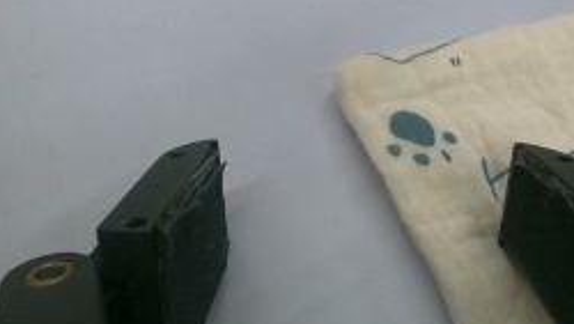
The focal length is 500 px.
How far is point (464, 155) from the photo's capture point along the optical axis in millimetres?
103

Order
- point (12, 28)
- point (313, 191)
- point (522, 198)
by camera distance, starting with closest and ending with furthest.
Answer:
point (522, 198) → point (313, 191) → point (12, 28)

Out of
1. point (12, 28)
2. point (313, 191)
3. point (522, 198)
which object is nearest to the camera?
point (522, 198)

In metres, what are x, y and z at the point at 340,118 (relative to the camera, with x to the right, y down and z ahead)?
(0.014, -0.011, 0.123)

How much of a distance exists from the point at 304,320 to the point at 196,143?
41mm

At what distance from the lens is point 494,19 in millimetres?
138

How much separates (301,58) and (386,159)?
4.1 cm

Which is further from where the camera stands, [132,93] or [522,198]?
[132,93]

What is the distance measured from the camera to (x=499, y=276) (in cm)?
9.0

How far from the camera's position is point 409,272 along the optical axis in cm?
10.3

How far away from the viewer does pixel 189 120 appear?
12.5 centimetres

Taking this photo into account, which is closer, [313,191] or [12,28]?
[313,191]

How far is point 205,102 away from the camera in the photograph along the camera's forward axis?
12.8cm

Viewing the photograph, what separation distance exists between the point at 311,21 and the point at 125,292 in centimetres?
9.5

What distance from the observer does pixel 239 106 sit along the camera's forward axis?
12.7cm

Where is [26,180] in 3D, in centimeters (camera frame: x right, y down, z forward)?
(-5.8, 0.4, 11.8)

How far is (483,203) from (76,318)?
7.5 cm

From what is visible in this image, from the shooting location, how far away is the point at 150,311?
70 mm

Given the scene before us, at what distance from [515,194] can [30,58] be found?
12.2cm

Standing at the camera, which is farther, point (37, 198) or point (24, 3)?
point (24, 3)

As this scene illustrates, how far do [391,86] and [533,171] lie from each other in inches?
1.60

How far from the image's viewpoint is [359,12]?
14.2 centimetres

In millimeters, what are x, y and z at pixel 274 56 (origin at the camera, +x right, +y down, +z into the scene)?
(-3, -28, 135)
